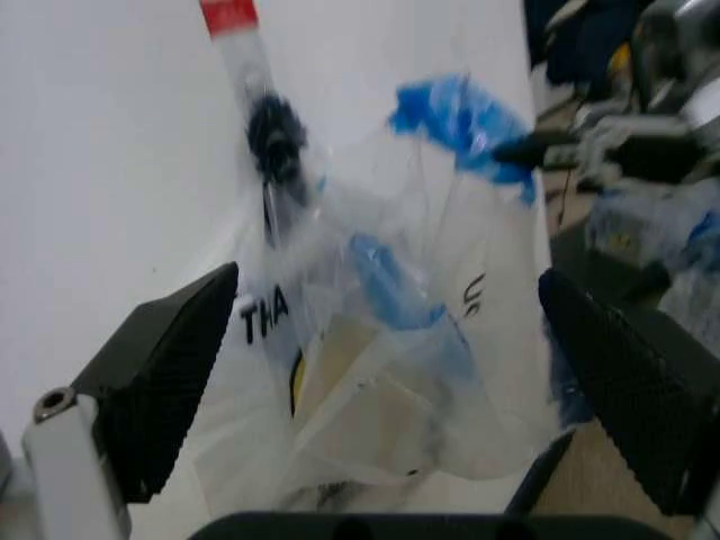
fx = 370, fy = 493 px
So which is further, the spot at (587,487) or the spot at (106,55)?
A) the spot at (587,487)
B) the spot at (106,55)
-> A
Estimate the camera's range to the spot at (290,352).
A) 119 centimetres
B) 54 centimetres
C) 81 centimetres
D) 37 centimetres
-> D
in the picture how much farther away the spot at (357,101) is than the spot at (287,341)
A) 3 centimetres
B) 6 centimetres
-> B
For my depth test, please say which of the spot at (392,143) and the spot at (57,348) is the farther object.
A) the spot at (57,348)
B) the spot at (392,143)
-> B
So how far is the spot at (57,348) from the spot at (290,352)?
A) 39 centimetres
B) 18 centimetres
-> B
